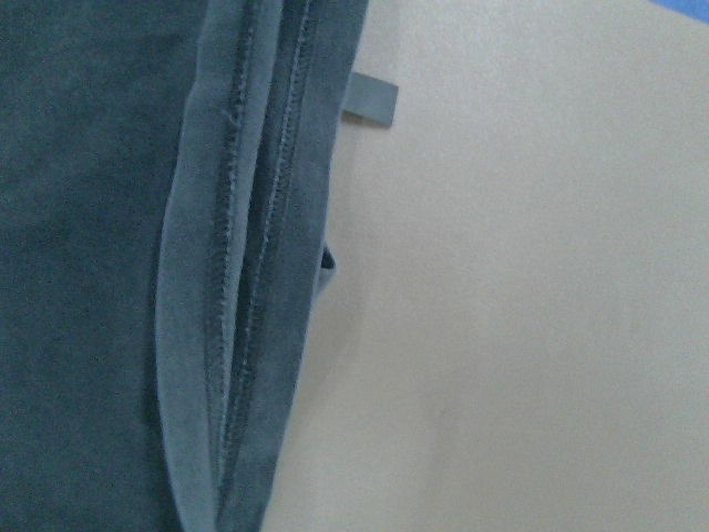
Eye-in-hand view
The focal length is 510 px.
**Question:** does the camera sit more than 10 cm from point column 269, row 297
(yes/no)
**Answer:** yes

**Question:** Compute the norm of the vector from point column 269, row 297 to point column 567, row 43. Tell me briefly.
**Answer:** Estimated: 16.0 cm.

**Question:** Point column 183, row 47 or point column 572, row 468: which one is farther away from the camera? Tell me briefly.
**Answer:** Point column 572, row 468, by depth.

